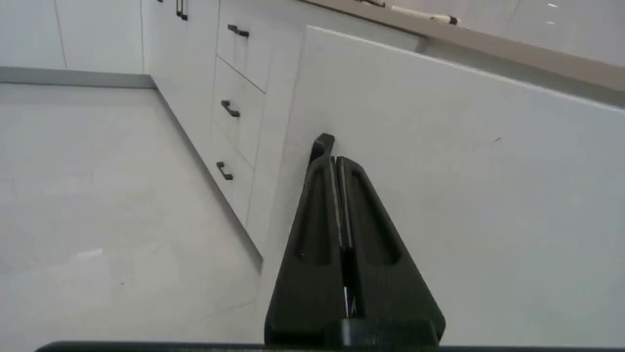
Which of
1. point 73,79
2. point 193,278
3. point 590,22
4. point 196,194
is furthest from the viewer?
point 73,79

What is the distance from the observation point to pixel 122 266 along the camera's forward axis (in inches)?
37.37

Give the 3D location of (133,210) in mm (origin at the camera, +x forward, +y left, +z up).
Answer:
(1171, 658, -129)

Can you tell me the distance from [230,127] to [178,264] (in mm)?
465

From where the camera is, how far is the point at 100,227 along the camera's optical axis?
3.497 feet

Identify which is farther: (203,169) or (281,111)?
(203,169)

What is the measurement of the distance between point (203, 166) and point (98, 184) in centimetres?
44.0

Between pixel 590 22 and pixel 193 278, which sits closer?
pixel 590 22

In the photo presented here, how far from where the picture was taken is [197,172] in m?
1.483

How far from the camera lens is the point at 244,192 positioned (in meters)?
1.001

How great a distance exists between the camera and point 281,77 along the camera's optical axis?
0.728 m

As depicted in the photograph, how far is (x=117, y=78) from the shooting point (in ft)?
6.150

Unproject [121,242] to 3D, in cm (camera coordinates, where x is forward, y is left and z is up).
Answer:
(103.1, 61.8, -21.5)

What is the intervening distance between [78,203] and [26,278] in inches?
13.50

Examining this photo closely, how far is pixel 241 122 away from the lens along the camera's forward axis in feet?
3.165

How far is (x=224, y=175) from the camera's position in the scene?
111.4 cm

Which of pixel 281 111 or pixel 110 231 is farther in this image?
pixel 110 231

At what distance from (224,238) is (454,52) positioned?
0.979 m

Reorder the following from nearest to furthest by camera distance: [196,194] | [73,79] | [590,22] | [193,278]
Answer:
[590,22] → [193,278] → [196,194] → [73,79]

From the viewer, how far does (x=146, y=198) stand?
124.8 cm

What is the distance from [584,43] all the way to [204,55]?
1137 millimetres

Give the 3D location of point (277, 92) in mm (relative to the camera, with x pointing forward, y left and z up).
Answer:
(752, 80, 196)

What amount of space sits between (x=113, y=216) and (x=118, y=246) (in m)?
0.165
